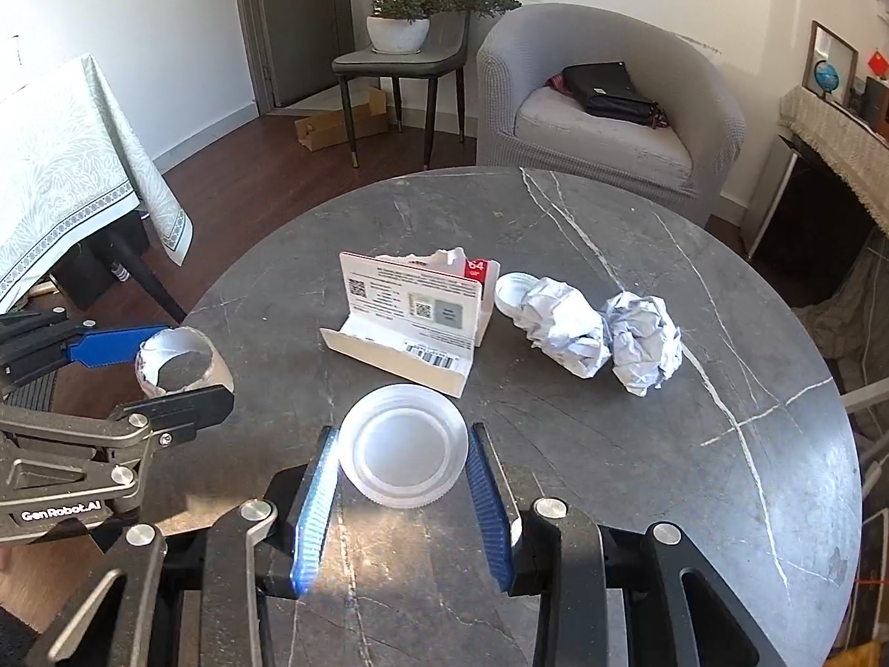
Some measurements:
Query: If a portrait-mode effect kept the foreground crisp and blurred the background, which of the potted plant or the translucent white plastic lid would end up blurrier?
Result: the potted plant
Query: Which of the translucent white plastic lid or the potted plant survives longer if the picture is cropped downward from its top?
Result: the translucent white plastic lid
